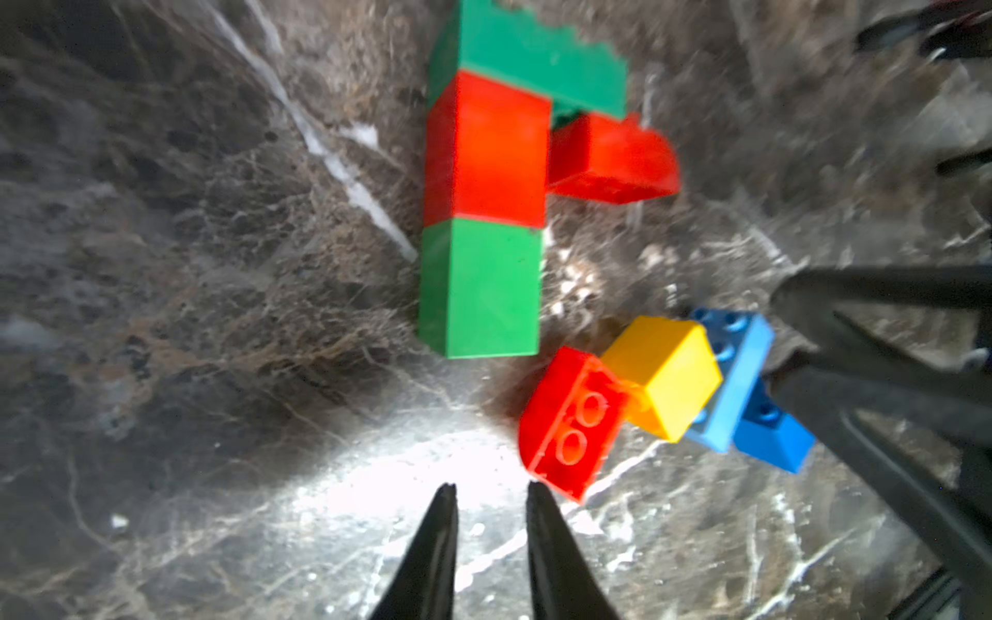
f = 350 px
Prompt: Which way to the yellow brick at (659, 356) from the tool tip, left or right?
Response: Right, no doubt.

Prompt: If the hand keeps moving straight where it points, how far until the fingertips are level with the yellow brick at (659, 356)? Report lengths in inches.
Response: 2.4 inches forward.

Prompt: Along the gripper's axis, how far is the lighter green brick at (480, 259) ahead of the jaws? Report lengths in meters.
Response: Around 0.035 meters forward.

